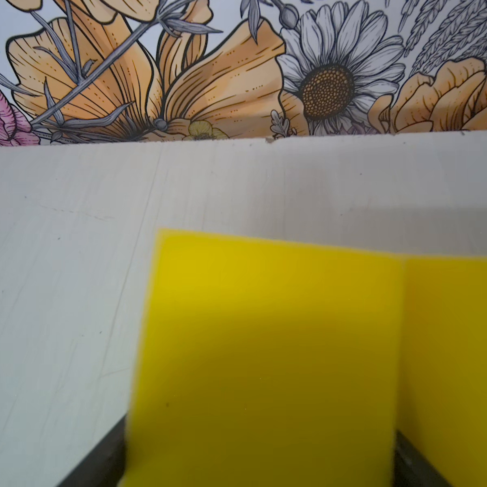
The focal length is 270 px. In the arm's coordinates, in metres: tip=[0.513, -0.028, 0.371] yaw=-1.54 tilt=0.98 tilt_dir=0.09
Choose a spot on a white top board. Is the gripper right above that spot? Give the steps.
White top board: pixel (12, 247)
Where the gripper would land: (253, 415)
Offset right in the picture: about -0.136 m
Offset up in the picture: about 0.078 m
Picture right, in the arm's axes = (cos(yaw), sin(yaw)) = (cos(-1.54), sin(-1.54)) = (0.031, -1.000)
Picture up, in the arm's axes = (-sin(yaw), cos(yaw)) = (1.000, 0.031)
Move = offset right * picture right + offset up * picture up = -0.136 * (0.031, -1.000) + 0.078 * (1.000, 0.031) = (0.074, 0.138) m
Target = tip + move = (0.513, -0.028) + (0.074, 0.138) = (0.587, 0.110) m
Length of the move = sqrt(0.074^2 + 0.138^2) = 0.157 m
Lined up (within 0.02 m)? 0.157 >= 0.02, so no
